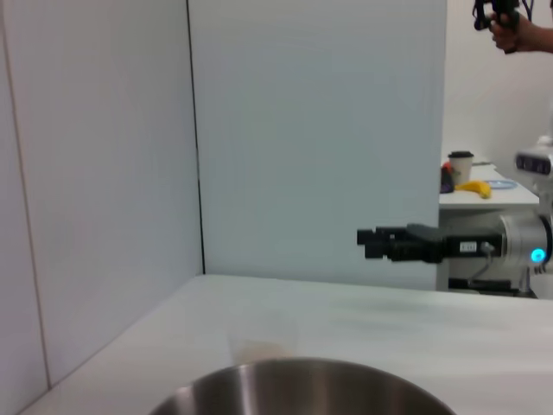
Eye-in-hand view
Q: Could you tell me how far apart the bowl near (258, 341) and pixel (426, 335) really are in centimeters?
A: 21.2
Q: Give me the depth of the bowl near (258, 341). I need it in centimeters.
A: 66.6
Q: Report the depth value at pixel (466, 302). I need it in centimeters.
A: 77.0
Q: What's the straight distance from pixel (85, 56) over to pixel (452, 367) in centimeters?
A: 54.4
